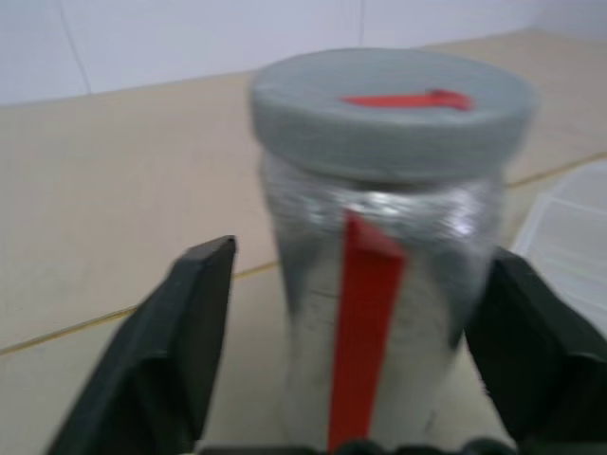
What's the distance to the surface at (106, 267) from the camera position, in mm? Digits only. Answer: 199
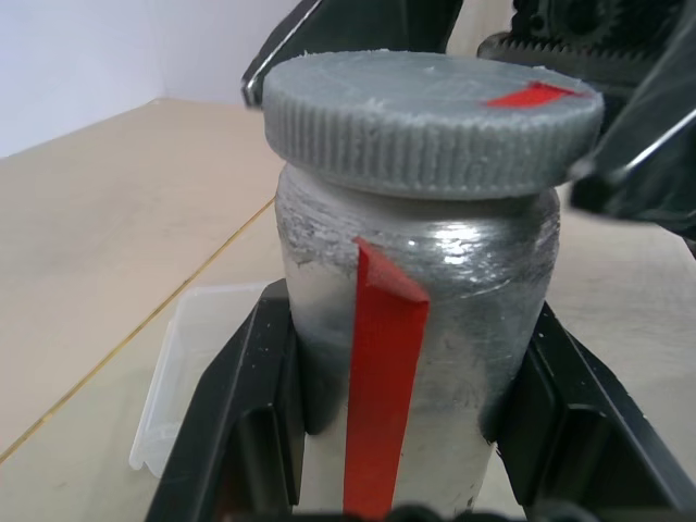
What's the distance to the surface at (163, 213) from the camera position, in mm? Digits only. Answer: 441
